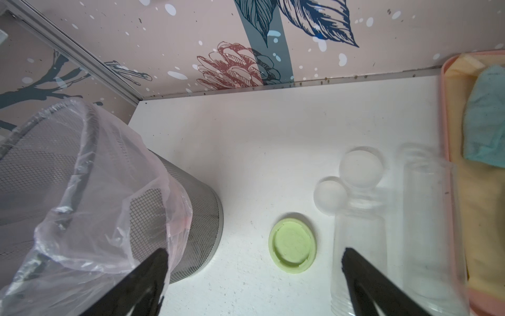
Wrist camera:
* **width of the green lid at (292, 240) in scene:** 8 cm
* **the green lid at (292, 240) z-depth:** 31 cm
